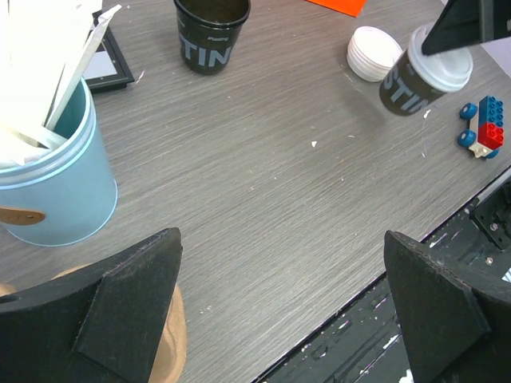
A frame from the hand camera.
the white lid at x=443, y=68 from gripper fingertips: 350 mm
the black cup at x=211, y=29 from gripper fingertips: 324 mm
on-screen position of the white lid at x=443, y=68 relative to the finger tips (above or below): above
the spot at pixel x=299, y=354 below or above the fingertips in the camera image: below
